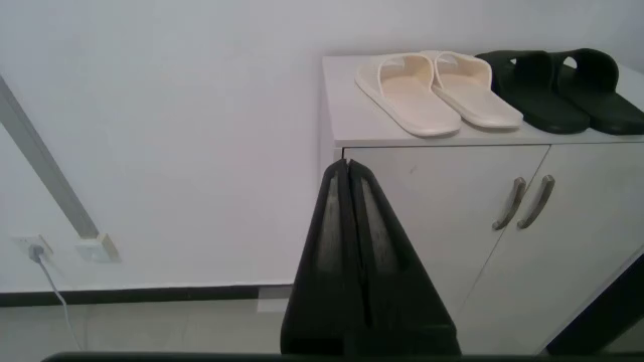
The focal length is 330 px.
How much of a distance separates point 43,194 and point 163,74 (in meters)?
0.349

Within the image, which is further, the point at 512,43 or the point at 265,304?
the point at 265,304

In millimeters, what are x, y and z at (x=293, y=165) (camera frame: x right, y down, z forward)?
(-46, -36, 587)

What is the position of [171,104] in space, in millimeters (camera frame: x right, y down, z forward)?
(-228, -127, 501)

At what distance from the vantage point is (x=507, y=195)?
350 millimetres

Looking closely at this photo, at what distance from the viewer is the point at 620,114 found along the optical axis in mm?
316

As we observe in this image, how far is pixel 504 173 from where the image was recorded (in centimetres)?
32.9

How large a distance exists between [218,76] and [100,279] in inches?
23.44

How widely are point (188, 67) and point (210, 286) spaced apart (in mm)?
538

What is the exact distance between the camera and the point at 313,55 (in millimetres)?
474

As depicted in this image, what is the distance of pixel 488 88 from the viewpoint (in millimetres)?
353

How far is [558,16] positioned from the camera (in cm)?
47.3

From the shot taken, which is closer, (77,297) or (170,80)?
(170,80)

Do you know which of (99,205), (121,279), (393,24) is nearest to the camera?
(393,24)

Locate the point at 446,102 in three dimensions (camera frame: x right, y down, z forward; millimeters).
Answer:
(134, -88, 340)

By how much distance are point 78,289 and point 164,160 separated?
47.6 cm

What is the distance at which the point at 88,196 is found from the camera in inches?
23.65

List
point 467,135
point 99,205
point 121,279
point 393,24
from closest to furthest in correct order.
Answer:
point 467,135, point 393,24, point 99,205, point 121,279

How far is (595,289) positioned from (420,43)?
464mm

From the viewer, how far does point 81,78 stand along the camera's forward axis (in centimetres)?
46.7

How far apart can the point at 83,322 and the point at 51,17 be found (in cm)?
69.4

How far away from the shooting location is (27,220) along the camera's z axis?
62.8 cm

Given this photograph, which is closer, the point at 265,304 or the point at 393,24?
the point at 393,24
